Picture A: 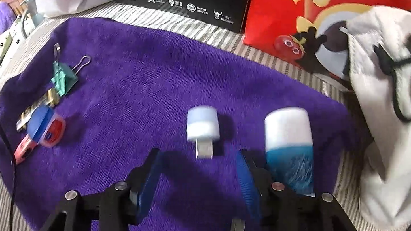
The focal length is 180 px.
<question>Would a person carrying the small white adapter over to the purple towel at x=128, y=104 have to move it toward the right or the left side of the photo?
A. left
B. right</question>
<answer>A</answer>
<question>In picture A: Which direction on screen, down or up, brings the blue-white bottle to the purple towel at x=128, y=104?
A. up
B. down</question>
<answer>A</answer>
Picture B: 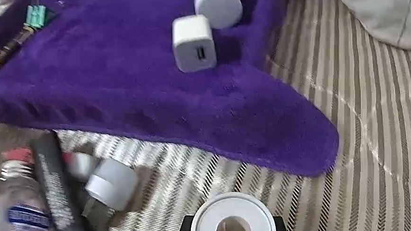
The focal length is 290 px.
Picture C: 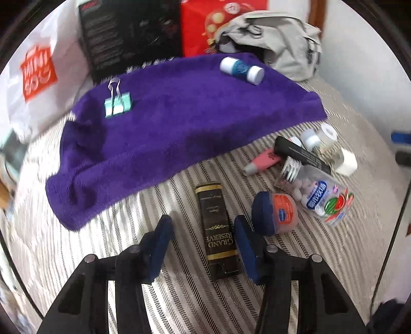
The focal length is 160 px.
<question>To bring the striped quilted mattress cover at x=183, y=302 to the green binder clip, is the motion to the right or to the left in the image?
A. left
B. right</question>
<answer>A</answer>
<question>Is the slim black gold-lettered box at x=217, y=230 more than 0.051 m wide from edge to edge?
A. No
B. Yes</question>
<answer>A</answer>
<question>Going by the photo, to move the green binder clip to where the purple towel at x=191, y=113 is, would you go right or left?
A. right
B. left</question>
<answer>A</answer>
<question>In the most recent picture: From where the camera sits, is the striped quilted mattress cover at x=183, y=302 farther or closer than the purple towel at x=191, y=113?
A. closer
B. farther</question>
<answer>A</answer>
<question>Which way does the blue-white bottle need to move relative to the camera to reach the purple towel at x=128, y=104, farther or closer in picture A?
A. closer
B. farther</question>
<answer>B</answer>
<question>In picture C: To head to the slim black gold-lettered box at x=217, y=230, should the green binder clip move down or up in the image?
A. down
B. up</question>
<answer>A</answer>
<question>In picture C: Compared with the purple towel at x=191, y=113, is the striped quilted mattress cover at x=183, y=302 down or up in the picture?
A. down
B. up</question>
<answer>A</answer>
